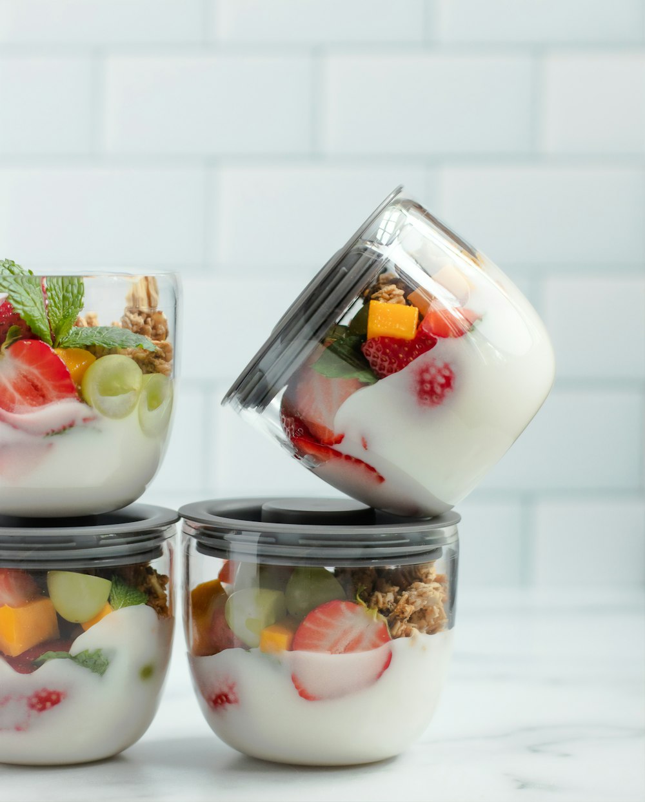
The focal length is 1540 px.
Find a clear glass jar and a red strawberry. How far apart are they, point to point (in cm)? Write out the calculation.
Clear glass jar: pixel (400, 366), depth ≈ 51.0 cm
Red strawberry: pixel (339, 641), depth ≈ 51.3 cm
Difference in the image plane ≈ 9.4 cm
Depth difference = 51.3 - 51.0 = 0.3 cm
Total distance = sqrt(difference in the image plane^2 + depth difference^2) = sqrt(9.4^2 + 0.3^2) = 9.4 cm
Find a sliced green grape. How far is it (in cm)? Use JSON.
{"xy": [77, 594], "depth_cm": 51.6}
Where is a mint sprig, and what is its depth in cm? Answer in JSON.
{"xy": [105, 337], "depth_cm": 51.5}
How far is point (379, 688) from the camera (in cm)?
52.2
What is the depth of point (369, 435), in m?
0.52
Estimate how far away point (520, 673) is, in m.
0.67
